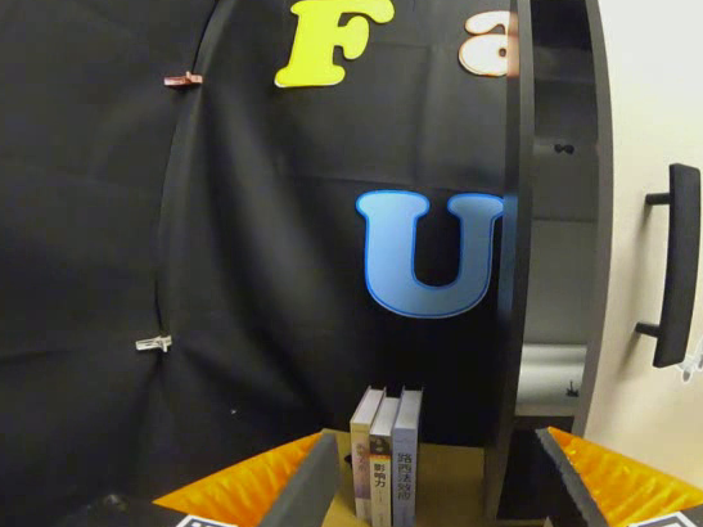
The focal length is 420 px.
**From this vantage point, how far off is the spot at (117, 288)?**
About 33.0 inches from the camera.

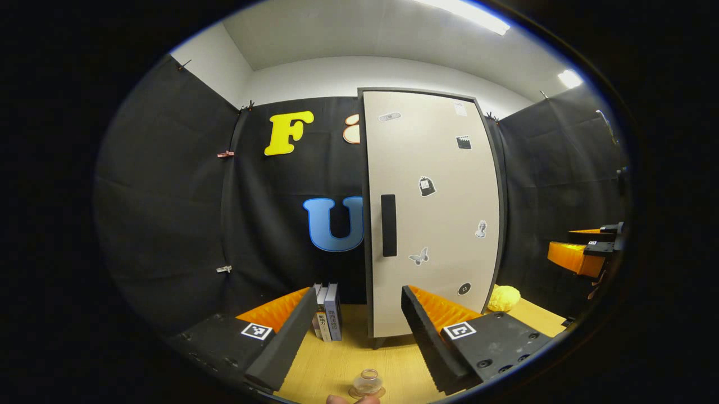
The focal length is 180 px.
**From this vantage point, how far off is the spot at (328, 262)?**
About 36.7 inches from the camera.

